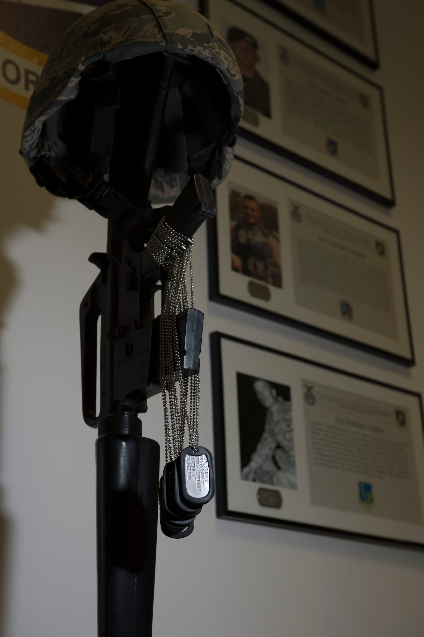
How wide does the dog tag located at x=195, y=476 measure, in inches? Looks like 1.2 in.
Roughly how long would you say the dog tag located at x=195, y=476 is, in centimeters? It's 5.5 cm long.
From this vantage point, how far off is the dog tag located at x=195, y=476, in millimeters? 973 mm, roughly.
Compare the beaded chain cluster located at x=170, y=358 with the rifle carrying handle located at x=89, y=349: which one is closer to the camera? The beaded chain cluster is nearer the lens.
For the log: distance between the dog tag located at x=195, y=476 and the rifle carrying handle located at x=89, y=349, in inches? Roughly 10.1 in in a straight line.
